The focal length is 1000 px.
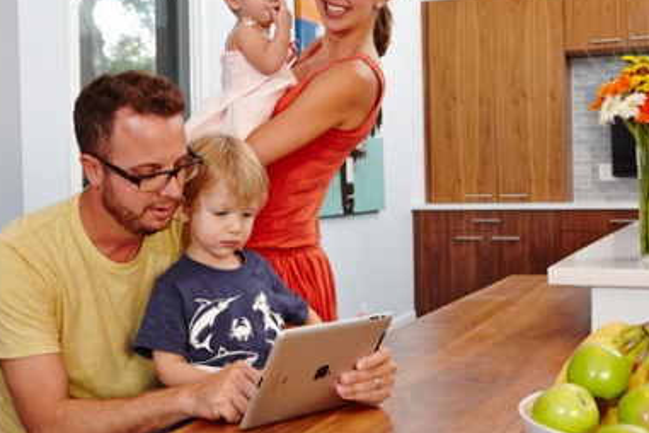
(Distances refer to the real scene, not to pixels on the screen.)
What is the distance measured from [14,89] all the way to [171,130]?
5.04 feet

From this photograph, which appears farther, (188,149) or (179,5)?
(179,5)

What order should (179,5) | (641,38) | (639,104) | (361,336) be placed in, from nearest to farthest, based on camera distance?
(361,336) < (639,104) < (179,5) < (641,38)

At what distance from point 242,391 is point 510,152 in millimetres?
4853

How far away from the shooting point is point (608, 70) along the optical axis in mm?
6001

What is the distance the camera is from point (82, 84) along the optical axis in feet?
10.9

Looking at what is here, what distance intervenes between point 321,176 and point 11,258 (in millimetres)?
640

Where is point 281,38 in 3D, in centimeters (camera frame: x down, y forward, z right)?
(-41, 226, -10)

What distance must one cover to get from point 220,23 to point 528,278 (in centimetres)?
165

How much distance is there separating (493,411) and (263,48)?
1.10 m

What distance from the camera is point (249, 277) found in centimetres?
169

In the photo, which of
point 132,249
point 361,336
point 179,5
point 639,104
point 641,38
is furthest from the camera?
point 641,38

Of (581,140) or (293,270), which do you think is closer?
(293,270)

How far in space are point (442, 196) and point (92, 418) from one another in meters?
4.87

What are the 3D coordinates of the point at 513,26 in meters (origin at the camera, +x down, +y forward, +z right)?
(-1.14, 5.97, 1.13)

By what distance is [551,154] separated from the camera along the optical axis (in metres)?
5.95

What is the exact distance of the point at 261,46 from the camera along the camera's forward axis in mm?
2261

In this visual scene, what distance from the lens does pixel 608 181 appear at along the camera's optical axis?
6.06m

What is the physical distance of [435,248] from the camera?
6.15 meters

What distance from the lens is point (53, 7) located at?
311 cm

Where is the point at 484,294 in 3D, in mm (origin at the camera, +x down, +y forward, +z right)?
(221, 2871, 457)

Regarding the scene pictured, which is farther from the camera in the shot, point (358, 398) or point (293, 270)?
point (293, 270)

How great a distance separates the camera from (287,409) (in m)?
1.41
